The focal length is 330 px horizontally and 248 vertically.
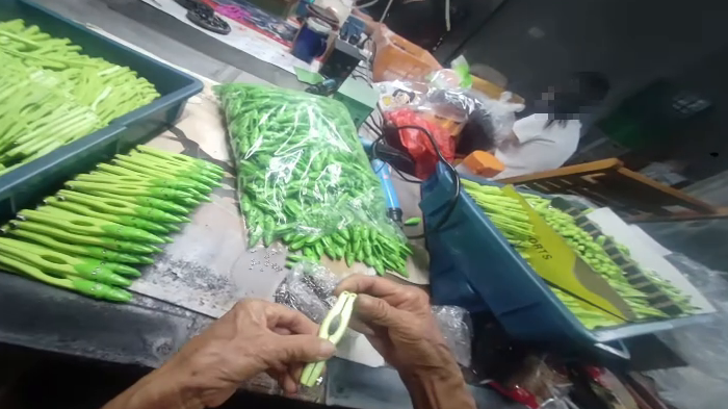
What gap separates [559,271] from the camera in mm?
476

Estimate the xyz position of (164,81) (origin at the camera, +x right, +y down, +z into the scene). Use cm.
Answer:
(-29.1, -23.9, 45.1)

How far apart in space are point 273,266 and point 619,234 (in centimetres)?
65.3

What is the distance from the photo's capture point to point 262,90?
1.737 ft

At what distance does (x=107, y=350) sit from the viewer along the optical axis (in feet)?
0.654

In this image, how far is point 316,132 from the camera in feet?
1.709

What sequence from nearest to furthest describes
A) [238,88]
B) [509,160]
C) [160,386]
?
1. [160,386]
2. [238,88]
3. [509,160]

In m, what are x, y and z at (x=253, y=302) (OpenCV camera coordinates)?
(-0.076, 0.090, 0.209)

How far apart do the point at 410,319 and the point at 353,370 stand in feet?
0.453

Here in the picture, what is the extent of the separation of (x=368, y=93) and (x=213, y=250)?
63.4 cm

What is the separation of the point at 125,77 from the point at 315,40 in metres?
0.794

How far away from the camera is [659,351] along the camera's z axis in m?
0.633

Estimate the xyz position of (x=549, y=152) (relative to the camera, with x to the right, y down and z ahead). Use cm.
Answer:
(72.0, -26.6, 155.5)

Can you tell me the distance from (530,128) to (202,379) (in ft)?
5.832

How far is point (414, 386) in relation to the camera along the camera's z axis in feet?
0.871

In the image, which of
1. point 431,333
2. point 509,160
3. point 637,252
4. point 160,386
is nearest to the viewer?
point 160,386

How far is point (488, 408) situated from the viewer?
1.256 feet

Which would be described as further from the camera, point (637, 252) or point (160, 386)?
point (637, 252)

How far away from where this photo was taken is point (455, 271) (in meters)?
0.464

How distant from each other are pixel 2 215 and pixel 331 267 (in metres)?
0.348

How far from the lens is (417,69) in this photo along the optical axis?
1.786m

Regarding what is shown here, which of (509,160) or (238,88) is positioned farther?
(509,160)

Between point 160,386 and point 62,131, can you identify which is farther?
point 62,131
